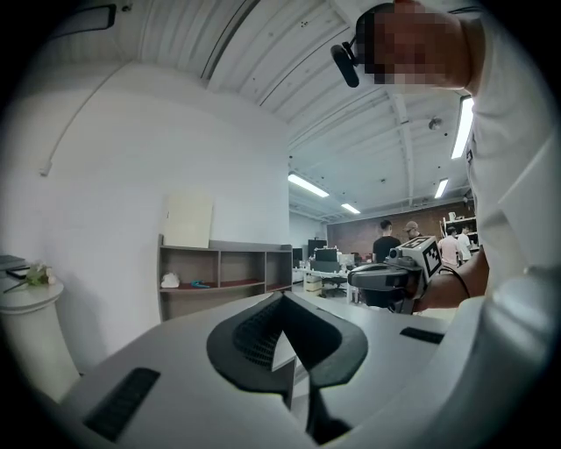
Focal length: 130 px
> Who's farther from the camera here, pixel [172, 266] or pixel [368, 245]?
pixel [368, 245]
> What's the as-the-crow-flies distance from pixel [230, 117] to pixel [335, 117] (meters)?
1.351 m
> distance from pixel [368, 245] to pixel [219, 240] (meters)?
5.798 m
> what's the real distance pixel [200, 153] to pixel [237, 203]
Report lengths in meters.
0.481 m
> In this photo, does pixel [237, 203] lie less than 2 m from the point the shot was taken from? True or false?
true
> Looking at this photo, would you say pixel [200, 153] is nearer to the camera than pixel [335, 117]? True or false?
true
